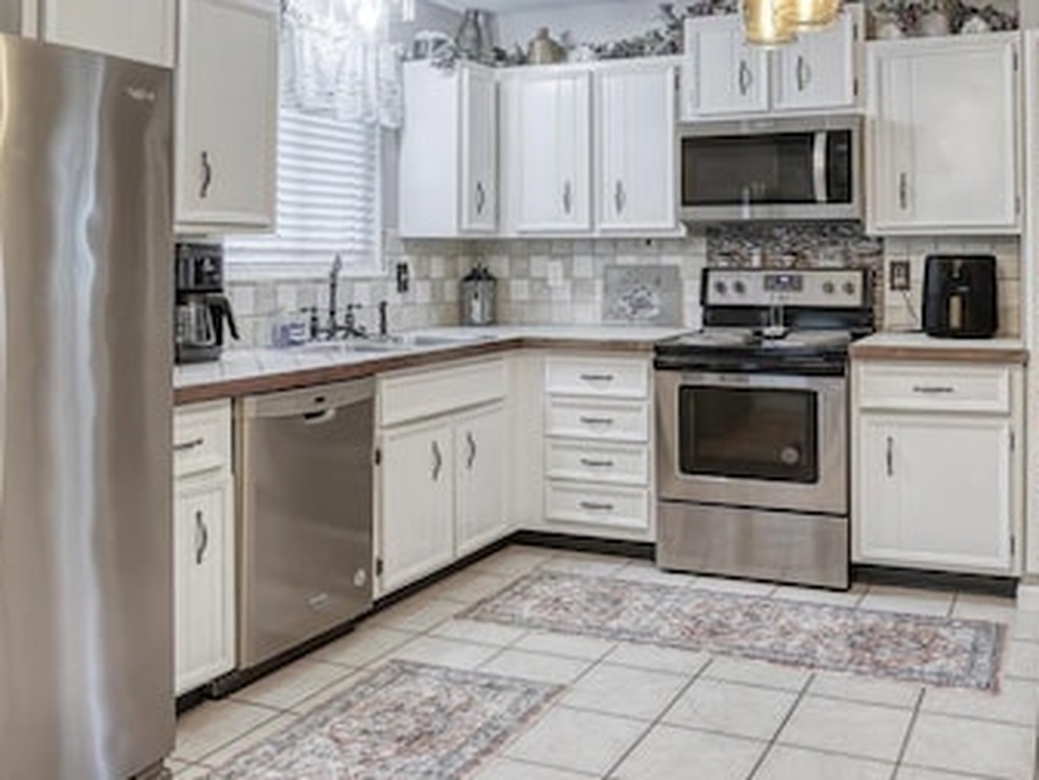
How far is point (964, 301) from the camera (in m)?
4.12
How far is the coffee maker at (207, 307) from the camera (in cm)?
340.2
